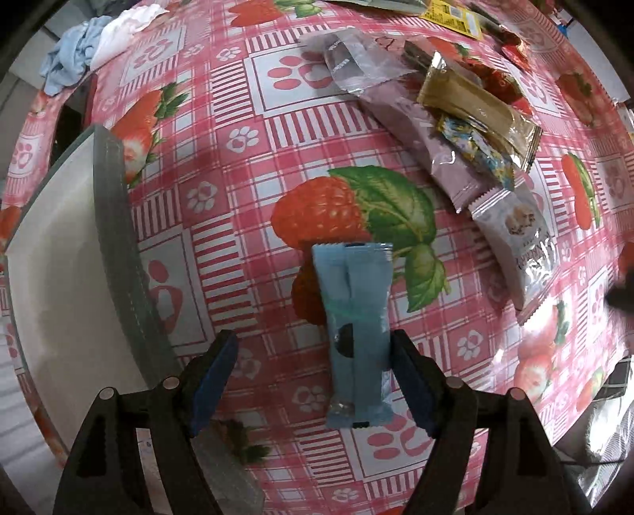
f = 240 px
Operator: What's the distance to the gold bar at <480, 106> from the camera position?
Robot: Roughly 3.7in from the viewpoint.
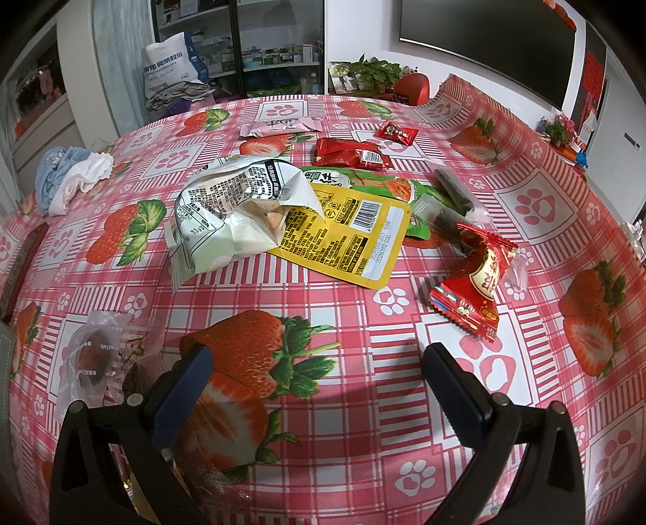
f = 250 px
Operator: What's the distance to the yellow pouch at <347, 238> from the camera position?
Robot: Roughly 5.8in from the viewpoint.
